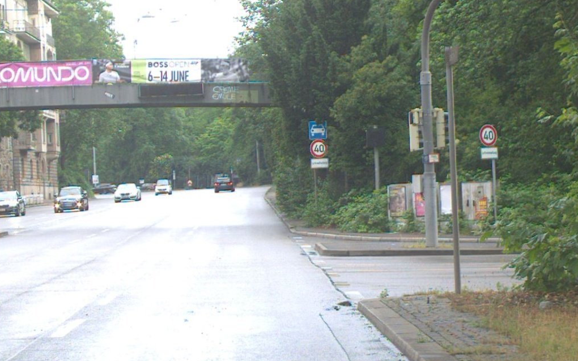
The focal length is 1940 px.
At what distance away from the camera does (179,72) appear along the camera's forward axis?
74.7m

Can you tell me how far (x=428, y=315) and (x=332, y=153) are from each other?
4347 centimetres

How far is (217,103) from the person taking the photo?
76.8 meters

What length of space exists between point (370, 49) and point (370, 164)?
372 centimetres

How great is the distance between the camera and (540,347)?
16002 millimetres

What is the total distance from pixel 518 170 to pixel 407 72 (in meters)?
4.65

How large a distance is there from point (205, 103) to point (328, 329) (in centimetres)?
5654

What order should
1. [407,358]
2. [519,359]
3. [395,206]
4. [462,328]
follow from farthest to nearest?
[395,206] → [462,328] → [407,358] → [519,359]

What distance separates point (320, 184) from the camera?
231ft

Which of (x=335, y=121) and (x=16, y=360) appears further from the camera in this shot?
(x=335, y=121)

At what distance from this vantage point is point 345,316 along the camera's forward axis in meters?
22.7

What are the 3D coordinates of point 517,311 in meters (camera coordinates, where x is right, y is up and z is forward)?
(2.43, -1.38, 20.68)

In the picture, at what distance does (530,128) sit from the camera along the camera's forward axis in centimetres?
6102

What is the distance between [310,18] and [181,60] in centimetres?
1043

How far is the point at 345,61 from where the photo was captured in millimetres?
62586

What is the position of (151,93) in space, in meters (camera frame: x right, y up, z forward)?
(-5.31, 3.33, 74.60)

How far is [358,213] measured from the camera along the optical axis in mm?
61627

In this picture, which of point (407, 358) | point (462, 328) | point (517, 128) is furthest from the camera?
point (517, 128)

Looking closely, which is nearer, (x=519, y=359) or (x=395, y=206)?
(x=519, y=359)

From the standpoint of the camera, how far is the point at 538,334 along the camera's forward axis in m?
17.0

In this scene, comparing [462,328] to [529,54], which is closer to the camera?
[462,328]

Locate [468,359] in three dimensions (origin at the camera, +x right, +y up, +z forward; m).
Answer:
(1.46, -1.44, 15.77)

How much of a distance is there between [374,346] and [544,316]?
6.90 ft
